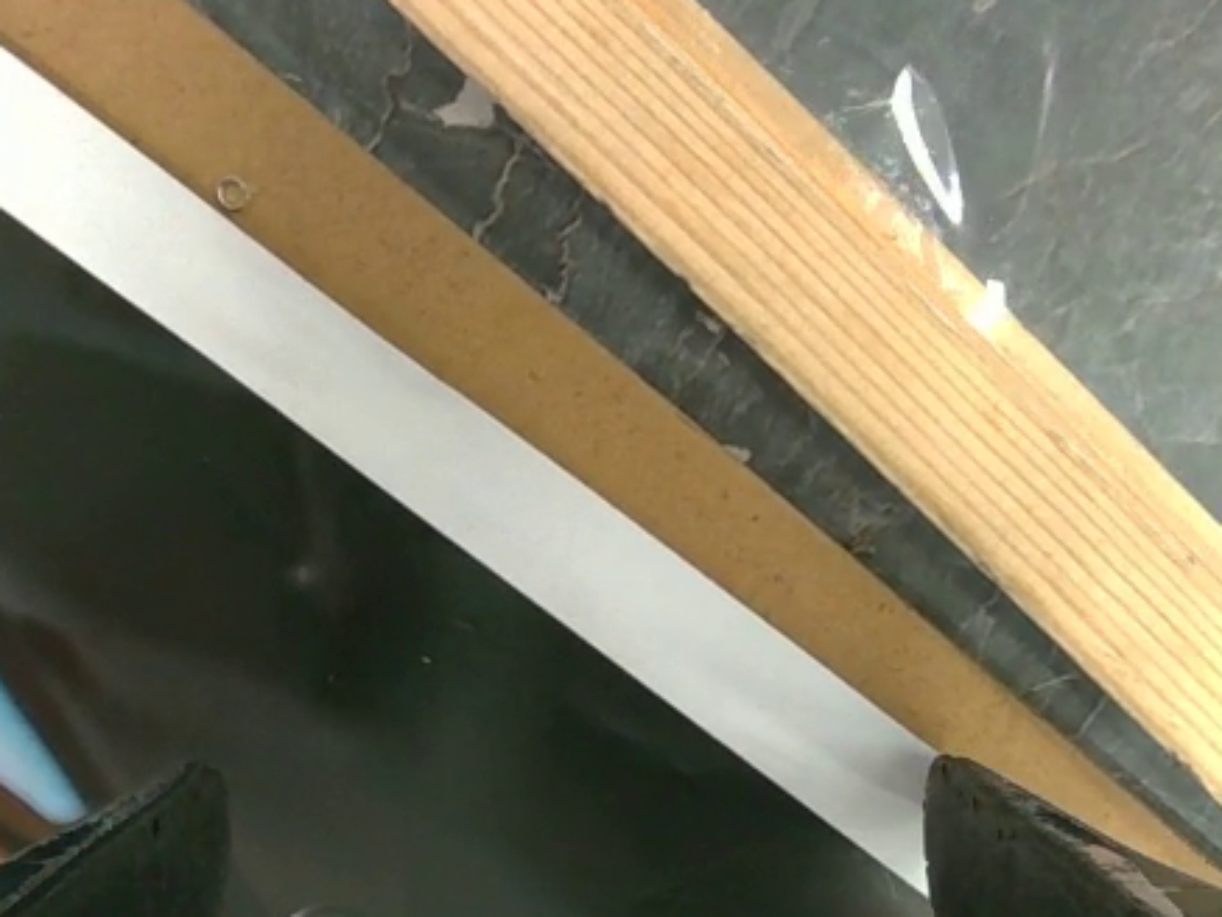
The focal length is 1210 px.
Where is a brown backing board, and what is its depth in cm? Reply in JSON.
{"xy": [501, 314], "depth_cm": 14.3}
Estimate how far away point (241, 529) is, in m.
0.158
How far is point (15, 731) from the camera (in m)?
0.177
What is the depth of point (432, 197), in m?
0.143
